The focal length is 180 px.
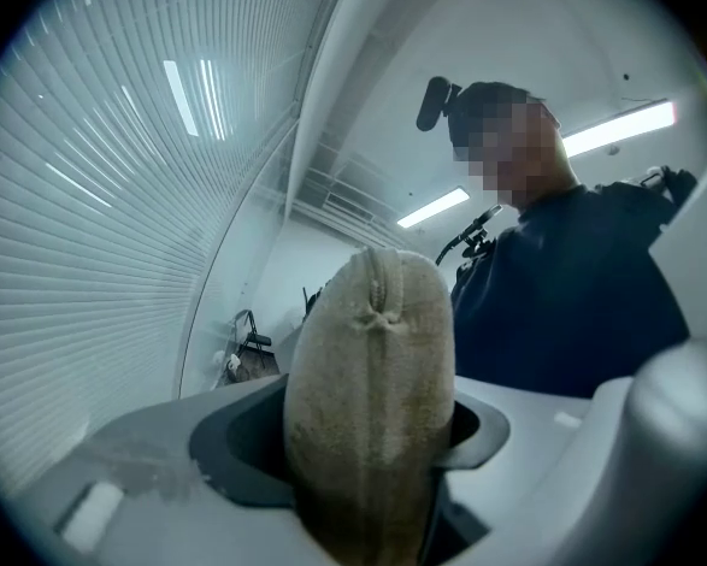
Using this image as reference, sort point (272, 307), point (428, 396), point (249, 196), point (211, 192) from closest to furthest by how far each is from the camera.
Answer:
point (428, 396), point (211, 192), point (249, 196), point (272, 307)

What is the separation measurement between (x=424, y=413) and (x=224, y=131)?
801 mm

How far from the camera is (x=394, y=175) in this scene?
239.1 centimetres

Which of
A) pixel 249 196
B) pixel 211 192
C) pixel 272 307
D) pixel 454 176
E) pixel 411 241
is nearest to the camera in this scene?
pixel 211 192

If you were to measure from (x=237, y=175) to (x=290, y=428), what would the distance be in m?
0.950

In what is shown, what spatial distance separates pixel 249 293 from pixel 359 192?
2.238 m

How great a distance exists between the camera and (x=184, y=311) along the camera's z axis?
61.5 centimetres

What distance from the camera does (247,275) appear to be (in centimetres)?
163.1

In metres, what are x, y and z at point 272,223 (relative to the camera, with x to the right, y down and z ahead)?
(-0.913, -0.680, 1.897)

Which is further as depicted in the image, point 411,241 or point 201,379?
point 411,241

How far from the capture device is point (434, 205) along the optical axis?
81.21 inches

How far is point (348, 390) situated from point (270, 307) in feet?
9.671

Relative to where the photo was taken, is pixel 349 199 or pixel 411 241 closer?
pixel 349 199

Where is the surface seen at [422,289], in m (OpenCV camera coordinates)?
(0.030, 0.003, 0.077)

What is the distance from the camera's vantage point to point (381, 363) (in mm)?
70

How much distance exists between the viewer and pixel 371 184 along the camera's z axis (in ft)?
8.827

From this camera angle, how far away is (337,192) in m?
2.909

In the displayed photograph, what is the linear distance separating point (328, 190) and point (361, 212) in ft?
2.261

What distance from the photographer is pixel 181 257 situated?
1.607ft

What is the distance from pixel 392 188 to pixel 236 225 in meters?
2.464

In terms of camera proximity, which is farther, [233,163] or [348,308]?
[233,163]

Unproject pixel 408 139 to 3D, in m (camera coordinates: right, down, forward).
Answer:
(0.676, -1.722, 1.798)

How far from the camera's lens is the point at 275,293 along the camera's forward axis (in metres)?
2.738
